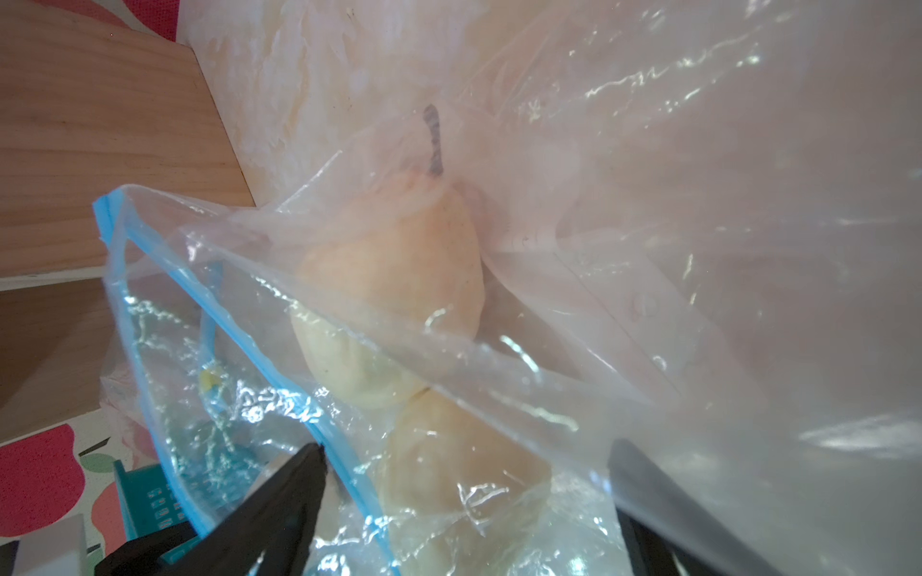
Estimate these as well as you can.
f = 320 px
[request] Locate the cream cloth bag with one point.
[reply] Not in frame.
